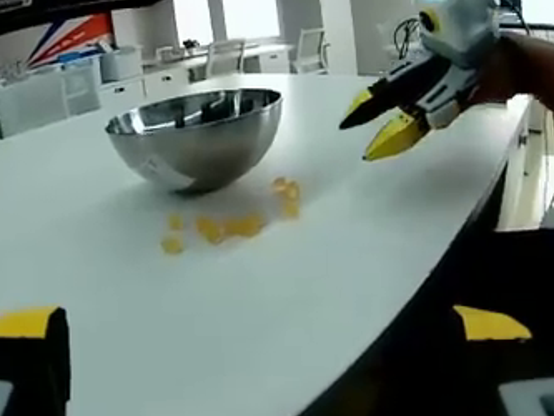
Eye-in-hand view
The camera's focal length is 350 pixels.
Input: I need to know which is nearer the camera, the white table @ x=130, y=305 or the stainless steel bowl @ x=195, y=137. Tell me briefly.
Output: That's the white table.
Input: I need to know which is nearer the camera, the surface at x=34, y=39 or the surface at x=267, y=54. Tell me briefly.
Output: That's the surface at x=267, y=54.
Input: I need to know which is nearer the camera, the surface at x=338, y=100 or the surface at x=390, y=105. Tell me briefly.
Output: That's the surface at x=390, y=105.
Input: I need to know which is nearer the camera, the surface at x=183, y=232 or the surface at x=272, y=333. Tell me briefly.
Output: That's the surface at x=272, y=333.
